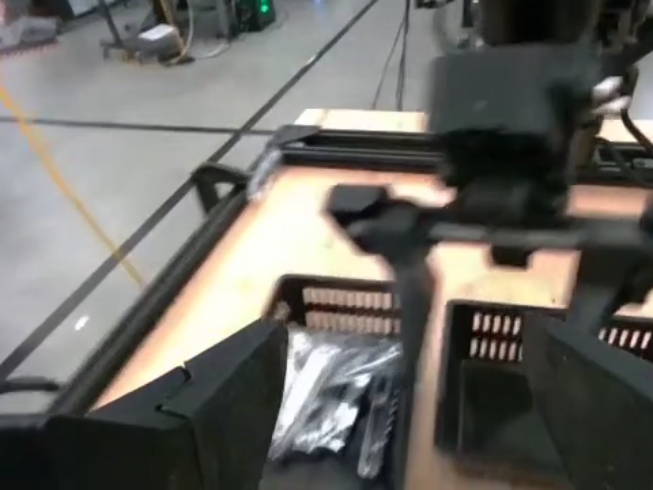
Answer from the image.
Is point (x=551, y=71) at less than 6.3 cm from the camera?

no

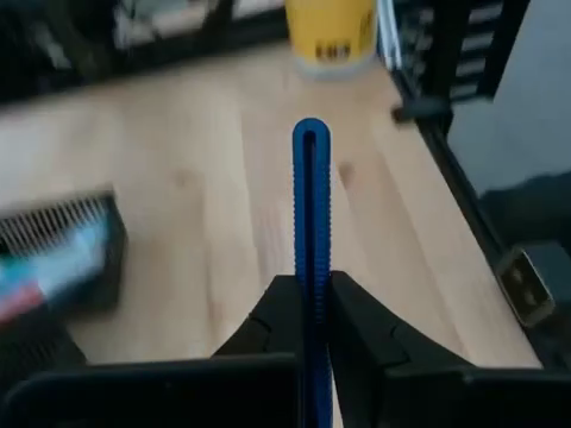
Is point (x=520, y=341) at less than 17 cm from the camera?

no

